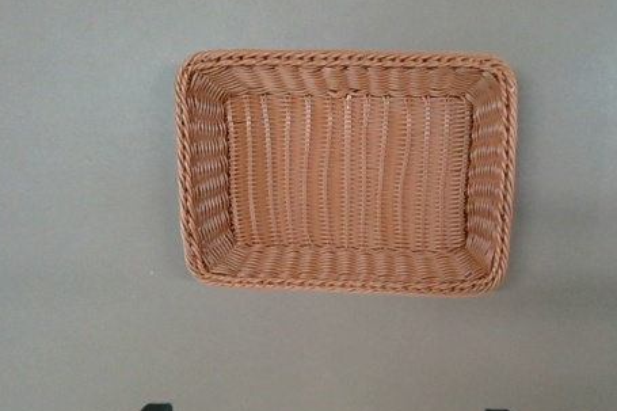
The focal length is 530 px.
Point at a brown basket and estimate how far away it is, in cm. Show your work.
Location: (341, 171)
Edge pixels: (179, 169), (513, 174)
Size in pixels = √((513 - 179)² + (174 - 169)²) = 334 px
Physical size ≈ 34.5 cm
Distance from the camera = focal length · physical size / size in pixels = 530 · 34.5 / 334 = 54.7 cm
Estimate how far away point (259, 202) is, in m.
0.61
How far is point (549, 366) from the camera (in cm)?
62.8
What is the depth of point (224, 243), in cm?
61.1
